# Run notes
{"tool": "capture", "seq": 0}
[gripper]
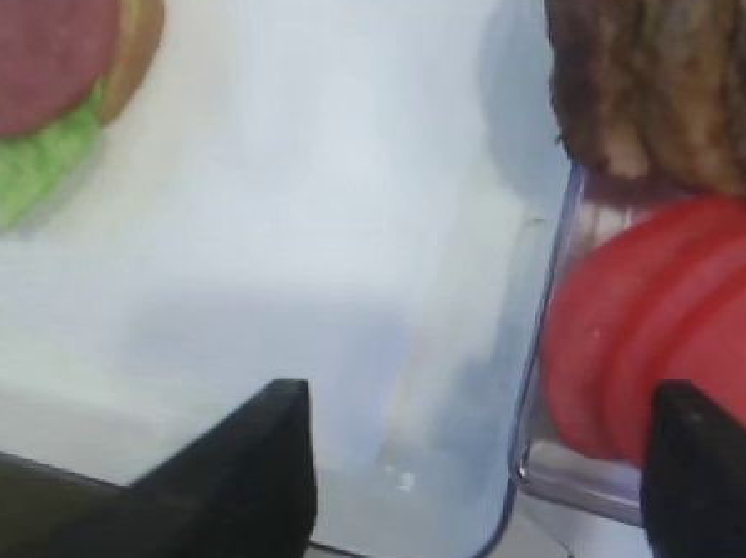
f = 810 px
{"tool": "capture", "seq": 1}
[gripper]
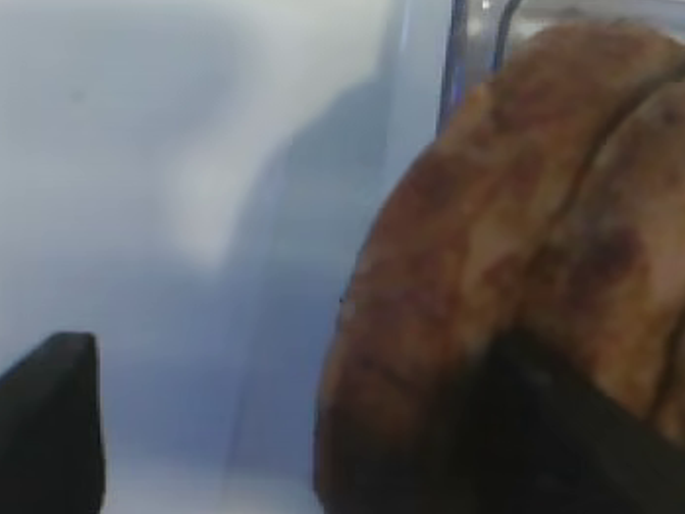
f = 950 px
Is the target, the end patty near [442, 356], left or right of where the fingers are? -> right
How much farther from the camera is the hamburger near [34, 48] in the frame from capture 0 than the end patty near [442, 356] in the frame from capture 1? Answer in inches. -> 5.7 inches
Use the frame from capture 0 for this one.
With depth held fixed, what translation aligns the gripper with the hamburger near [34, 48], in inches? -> left 5.4 inches, up 1.5 inches
